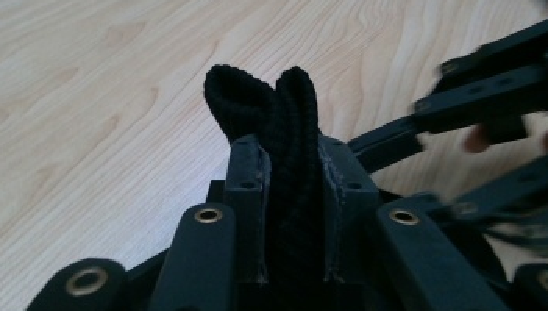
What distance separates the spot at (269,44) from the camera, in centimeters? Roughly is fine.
Close to 26 cm.
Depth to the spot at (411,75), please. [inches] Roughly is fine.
It's roughly 10 in from the lens.
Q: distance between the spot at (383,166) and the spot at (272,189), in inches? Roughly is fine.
4 in or so.
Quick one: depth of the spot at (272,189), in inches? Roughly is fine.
I'd estimate 4 in.
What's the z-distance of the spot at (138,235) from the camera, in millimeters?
Somewhere near 169 mm.
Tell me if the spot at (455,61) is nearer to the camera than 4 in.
no
